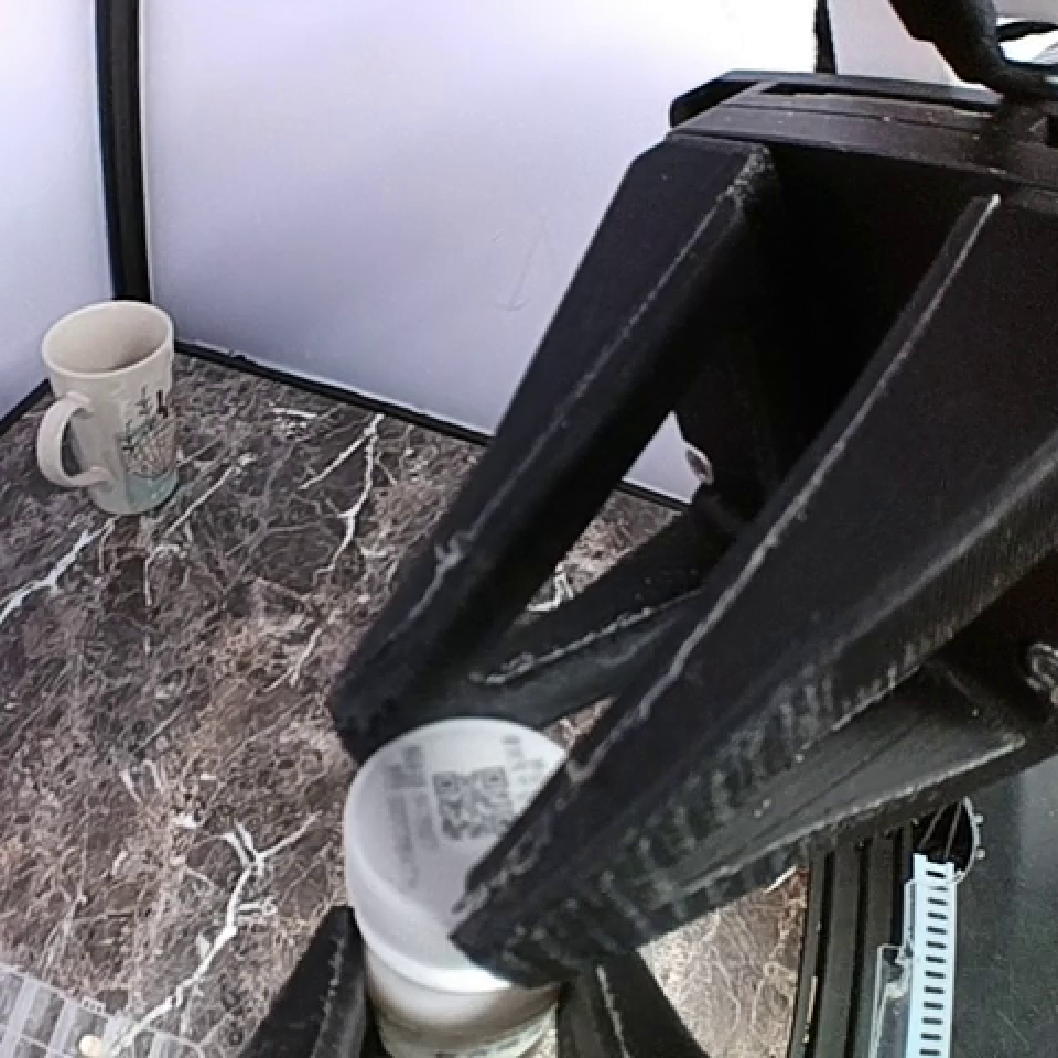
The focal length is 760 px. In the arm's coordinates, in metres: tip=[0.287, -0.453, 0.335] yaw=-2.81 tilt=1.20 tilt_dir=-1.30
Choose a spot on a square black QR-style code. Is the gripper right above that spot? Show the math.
Square black QR-style code: at (477, 810)
Where the gripper would land: (469, 933)
Gap right in the image ≈ -0.004 m
Gap up in the image ≈ 0.006 m
Image right, in the arm's axes = (cos(yaw), sin(yaw)) = (cos(-2.81), sin(-2.81)) = (-0.946, -0.326)
Image up, in the arm's axes = (-sin(yaw), cos(yaw)) = (0.326, -0.946)
Move = gap right · image right + gap up · image up = -0.004 · (-0.946, -0.326) + 0.006 · (0.326, -0.946) = (0.006, -0.004) m
Goal = tip + move = (0.287, -0.453) + (0.006, -0.004) = (0.293, -0.457) m
Distance to move = √(0.006² + (-0.004)²) = 0.007 m
Lined up (within 0.02 m)? 0.007 < 0.02, so yes
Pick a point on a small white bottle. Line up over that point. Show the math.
Small white bottle: at (433, 799)
Where the gripper would land: (469, 933)
Gap right in the image ≈ -0.009 m
Gap up in the image ≈ 0.006 m
Image right, in the arm's axes = (cos(yaw), sin(yaw)) = (cos(-2.81), sin(-2.81)) = (-0.946, -0.326)
Image up, in the arm's axes = (-sin(yaw), cos(yaw)) = (0.326, -0.946)
Move = gap right · image right + gap up · image up = -0.009 · (-0.946, -0.326) + 0.006 · (0.326, -0.946) = (0.010, -0.003) m
Goal = tip + move = (0.287, -0.453) + (0.010, -0.003) = (0.297, -0.456) m
Distance to move = √(0.010² + (-0.003)²) = 0.010 m
Lined up already (within 0.02 m)? 0.010 < 0.02, so yes
